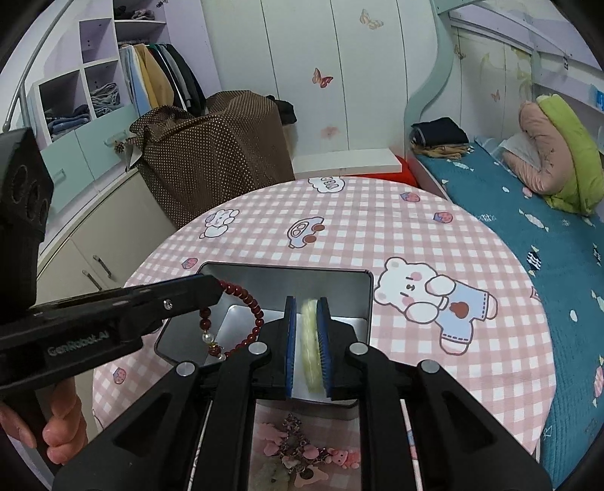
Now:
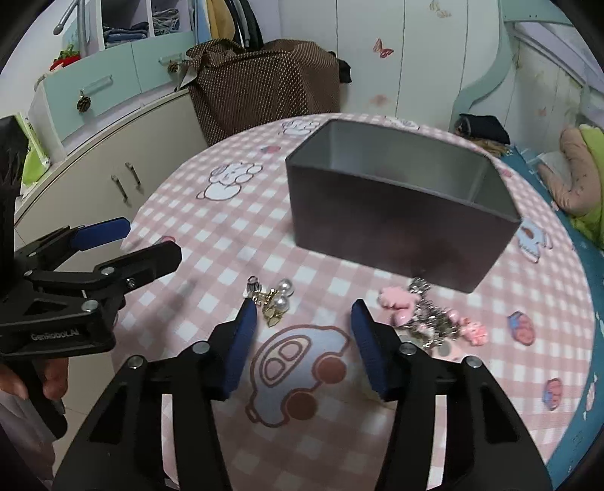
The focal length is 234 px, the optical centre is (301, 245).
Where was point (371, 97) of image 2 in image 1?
[320, 131]
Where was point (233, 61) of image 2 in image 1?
[171, 134]
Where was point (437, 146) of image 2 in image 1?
[308, 272]
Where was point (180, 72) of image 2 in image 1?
[126, 151]
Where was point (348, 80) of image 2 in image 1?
[293, 120]
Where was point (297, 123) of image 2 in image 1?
[219, 214]
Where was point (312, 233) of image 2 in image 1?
hidden
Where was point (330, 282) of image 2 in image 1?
hidden
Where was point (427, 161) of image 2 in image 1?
[305, 285]
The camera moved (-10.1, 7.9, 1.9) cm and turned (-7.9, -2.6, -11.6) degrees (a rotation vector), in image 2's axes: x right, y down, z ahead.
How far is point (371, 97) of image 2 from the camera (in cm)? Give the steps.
In image 1: (320, 131)
Lens distortion: too large to triangulate
Estimated depth ≈ 121.0 cm
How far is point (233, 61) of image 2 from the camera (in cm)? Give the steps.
In image 1: (171, 134)
Lens distortion: too large to triangulate
Estimated depth ≈ 63.0 cm
